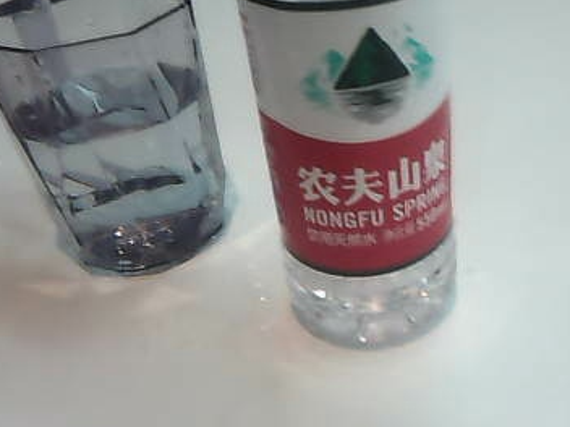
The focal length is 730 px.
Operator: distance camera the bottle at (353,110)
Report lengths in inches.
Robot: roughly 7.7 inches
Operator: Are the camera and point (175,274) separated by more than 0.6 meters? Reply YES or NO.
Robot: NO
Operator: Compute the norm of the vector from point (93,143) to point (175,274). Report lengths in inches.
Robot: roughly 2.7 inches
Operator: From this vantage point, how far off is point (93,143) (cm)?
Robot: roughly 27.3 centimeters
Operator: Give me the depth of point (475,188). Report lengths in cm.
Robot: roughly 32.8 centimeters
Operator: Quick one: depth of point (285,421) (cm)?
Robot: roughly 23.8 centimeters
